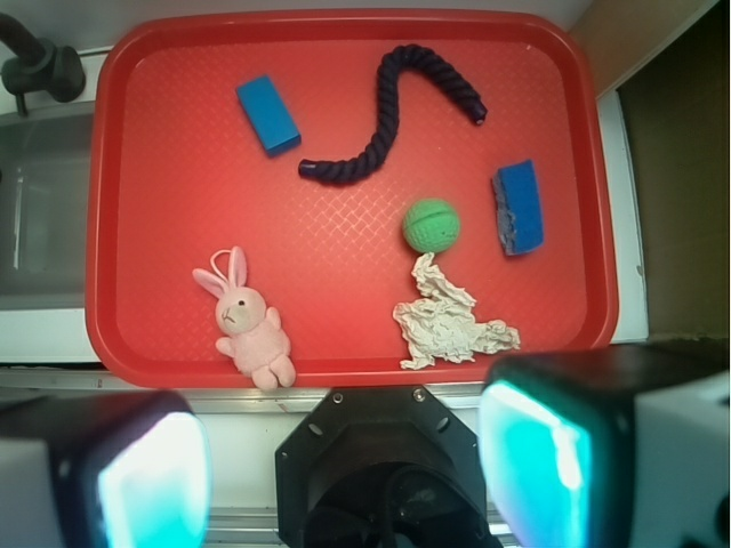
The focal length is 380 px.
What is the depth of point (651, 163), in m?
0.286
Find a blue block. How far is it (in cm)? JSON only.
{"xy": [268, 114], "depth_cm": 28.5}
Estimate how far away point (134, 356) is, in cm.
27.4
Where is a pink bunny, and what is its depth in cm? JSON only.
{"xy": [246, 320], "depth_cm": 25.0}
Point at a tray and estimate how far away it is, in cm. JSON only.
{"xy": [171, 228], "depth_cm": 28.6}
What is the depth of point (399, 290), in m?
0.284
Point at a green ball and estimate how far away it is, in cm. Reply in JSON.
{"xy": [432, 225], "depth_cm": 26.0}
